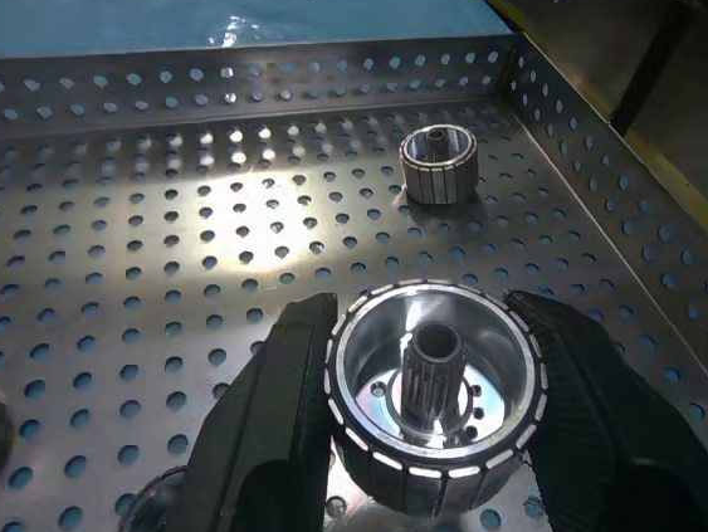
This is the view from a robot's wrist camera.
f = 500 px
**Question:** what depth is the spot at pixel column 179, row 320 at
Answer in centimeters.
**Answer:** 18.1 centimetres

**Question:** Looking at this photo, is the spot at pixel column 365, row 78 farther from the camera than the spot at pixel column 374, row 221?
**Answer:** yes

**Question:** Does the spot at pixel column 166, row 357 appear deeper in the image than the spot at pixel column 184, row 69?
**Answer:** no

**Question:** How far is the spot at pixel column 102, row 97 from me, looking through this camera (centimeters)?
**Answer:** 23.6 centimetres

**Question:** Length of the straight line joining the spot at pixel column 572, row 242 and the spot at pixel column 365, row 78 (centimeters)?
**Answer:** 13.4 centimetres

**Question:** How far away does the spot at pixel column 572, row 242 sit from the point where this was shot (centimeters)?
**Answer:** 21.5 centimetres

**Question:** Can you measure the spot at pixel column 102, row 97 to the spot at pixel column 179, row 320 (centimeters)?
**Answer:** 12.7 centimetres

